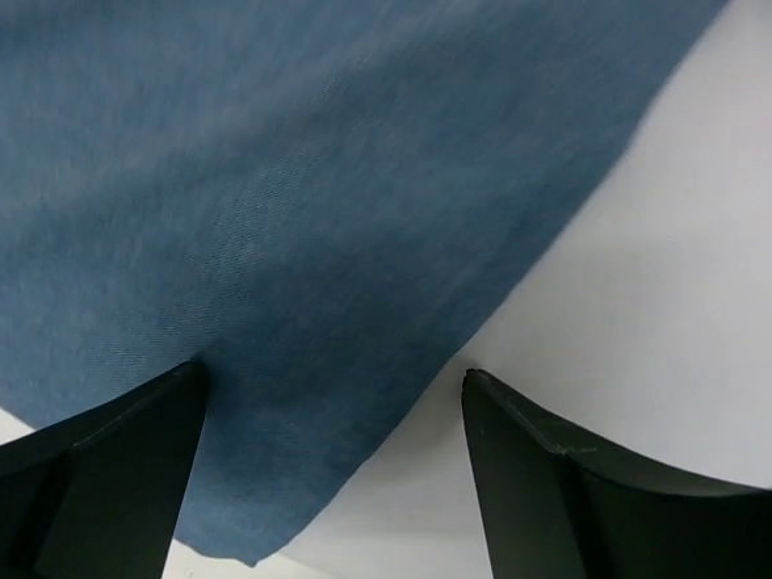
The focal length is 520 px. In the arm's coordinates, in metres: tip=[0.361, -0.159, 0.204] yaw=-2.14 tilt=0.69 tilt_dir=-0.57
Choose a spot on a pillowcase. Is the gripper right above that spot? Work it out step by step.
Pillowcase: pixel (260, 197)
Going straight down, the gripper lands at: (330, 377)
Error right in the picture ≈ -0.019 m
Error up in the picture ≈ 0.051 m
Picture right, in the arm's axes = (cos(yaw), sin(yaw)) = (cos(-2.14), sin(-2.14)) = (-0.539, -0.842)
Picture up, in the arm's axes = (-sin(yaw), cos(yaw)) = (0.842, -0.539)
Move = error right × picture right + error up × picture up = -0.019 × (-0.539, -0.842) + 0.051 × (0.842, -0.539) = (0.053, -0.011) m
New position = tip + move = (0.361, -0.159) + (0.053, -0.011) = (0.414, -0.170) m
Distance to move = √(0.053² + (-0.011)²) = 0.054 m
Lined up (within 0.02 m)? 0.054 ≥ 0.02, so no
